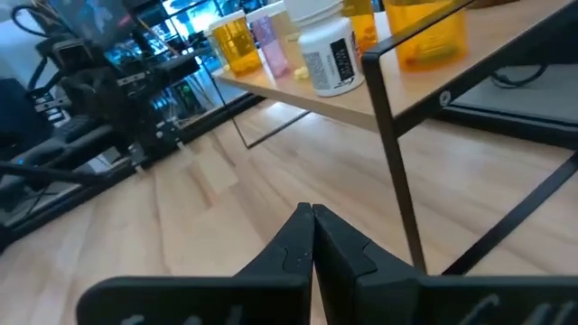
The spot at pixel column 524, row 97 lies at roughly 1695 mm from the camera.
The distance separating the spot at pixel column 494, row 95 and the spot at pixel column 245, row 220 is roughly 2049 mm.
Relative to the camera, the spot at pixel column 302, row 74 sits at a depth of 256 mm.
The estimated depth of the spot at pixel column 245, row 220 from the camera is 374 mm.
Comparing how far the spot at pixel column 524, row 166 and the spot at pixel column 121, row 168 are from the camera, the nearer is the spot at pixel column 524, row 166.
